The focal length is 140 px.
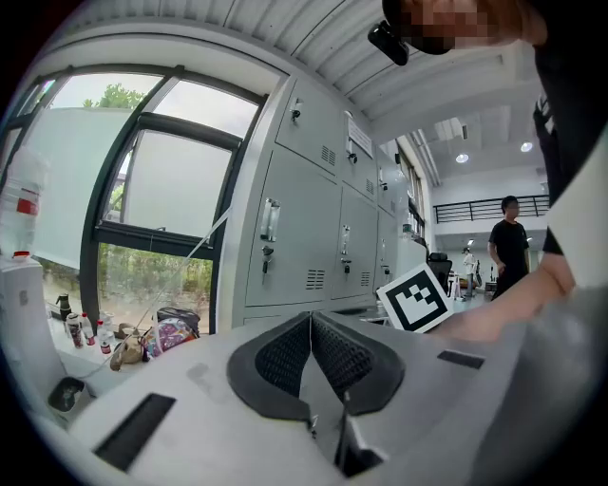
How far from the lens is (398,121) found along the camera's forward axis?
120.9 cm

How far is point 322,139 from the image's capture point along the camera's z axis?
471 millimetres

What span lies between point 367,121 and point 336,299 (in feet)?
6.84

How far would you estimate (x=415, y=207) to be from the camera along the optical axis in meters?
3.57

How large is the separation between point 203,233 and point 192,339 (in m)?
0.66

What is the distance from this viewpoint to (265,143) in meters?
0.34

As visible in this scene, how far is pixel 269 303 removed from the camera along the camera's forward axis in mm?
343

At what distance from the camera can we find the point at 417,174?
14.221 ft

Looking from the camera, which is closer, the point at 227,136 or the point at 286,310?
the point at 286,310

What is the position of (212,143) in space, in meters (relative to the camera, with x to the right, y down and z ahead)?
(-0.722, -0.757, 0.856)

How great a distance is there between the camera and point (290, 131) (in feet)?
1.27

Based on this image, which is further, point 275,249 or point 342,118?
point 342,118

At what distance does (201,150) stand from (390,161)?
1400mm

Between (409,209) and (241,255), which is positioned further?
(409,209)

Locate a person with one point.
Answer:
[510, 243]

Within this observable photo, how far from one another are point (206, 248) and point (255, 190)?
72.0 cm

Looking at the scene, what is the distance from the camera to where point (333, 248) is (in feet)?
1.58

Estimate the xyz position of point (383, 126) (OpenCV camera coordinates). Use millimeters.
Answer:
(944, -1422, 1354)
